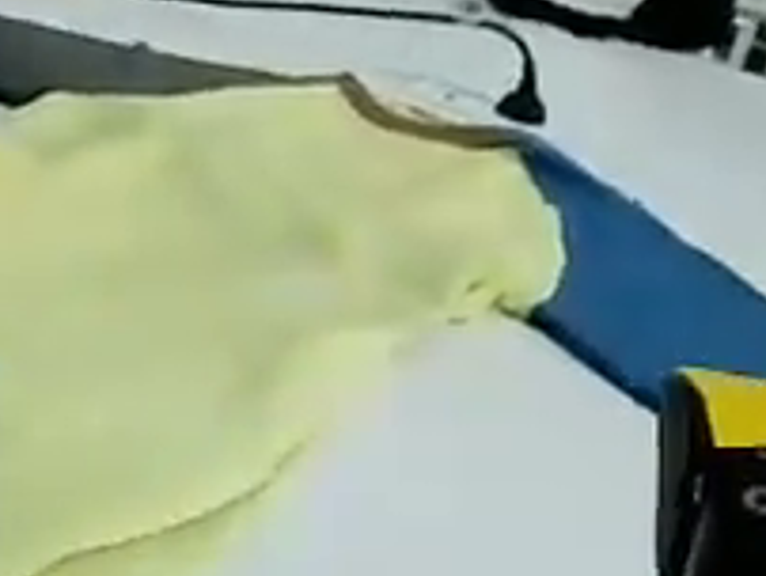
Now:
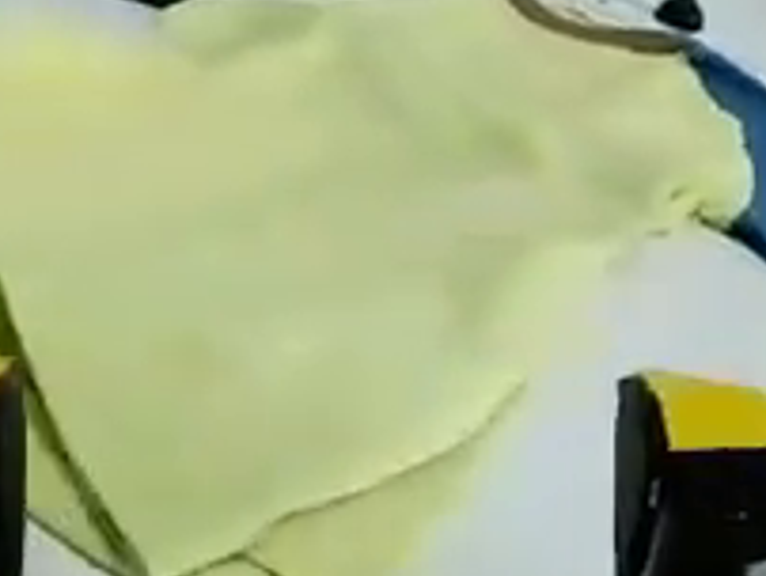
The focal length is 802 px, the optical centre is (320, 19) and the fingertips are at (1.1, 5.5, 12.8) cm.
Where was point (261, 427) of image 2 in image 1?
[56, 479]
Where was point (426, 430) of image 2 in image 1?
[202, 489]
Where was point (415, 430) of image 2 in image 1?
[192, 489]
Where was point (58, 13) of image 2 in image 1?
out of view
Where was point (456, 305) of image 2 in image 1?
[242, 383]
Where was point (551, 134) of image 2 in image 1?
[363, 229]
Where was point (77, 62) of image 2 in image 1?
out of view
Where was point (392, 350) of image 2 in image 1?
[179, 420]
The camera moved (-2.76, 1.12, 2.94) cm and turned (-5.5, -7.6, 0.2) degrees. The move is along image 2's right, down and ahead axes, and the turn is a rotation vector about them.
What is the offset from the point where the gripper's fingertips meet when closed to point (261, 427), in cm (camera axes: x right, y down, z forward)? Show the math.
Same point in image 1: (56, 479)
Lens distortion: too large to triangulate
Depth ≈ 14.5 cm
Right of the camera ≈ -1.2 cm
Down from the camera ≈ 8.2 cm
From the fingertips = (right, down, depth) - fingertips = (-1.2, 8.2, 14.5) - (1.1, 5.5, 12.8) = (-2.3, 2.7, 1.7) cm
Would the fingertips close on that exact spot? no
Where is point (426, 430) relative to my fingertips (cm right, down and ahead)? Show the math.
Same point in image 1: (202, 489)
Lens distortion: too large to triangulate
Depth ≈ 15.2 cm
Right of the camera ≈ 2.2 cm
Down from the camera ≈ 8.7 cm
From the fingertips = (right, down, depth) - fingertips = (2.2, 8.7, 15.2) - (1.1, 5.5, 12.8) = (1.1, 3.2, 2.4) cm
Would the fingertips close on that exact spot? no
